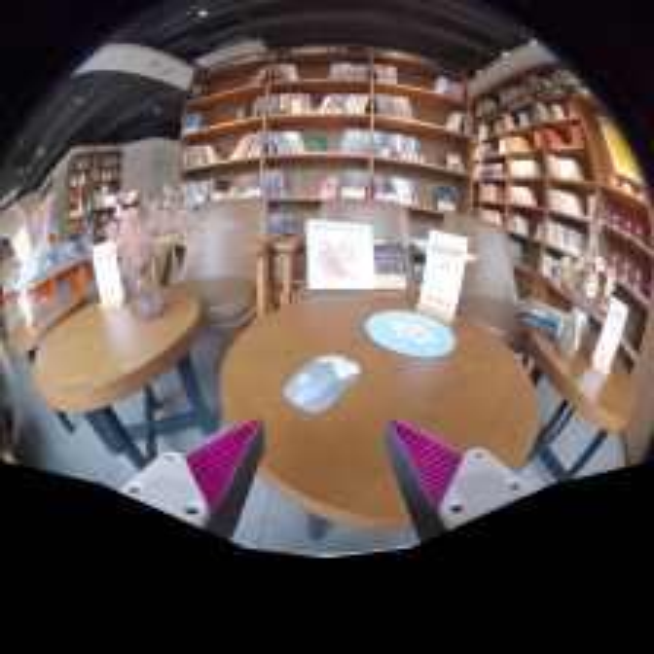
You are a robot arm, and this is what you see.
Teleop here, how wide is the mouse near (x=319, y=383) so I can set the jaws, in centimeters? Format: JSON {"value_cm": 6.1}
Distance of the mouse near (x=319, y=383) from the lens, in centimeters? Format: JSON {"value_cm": 33.6}
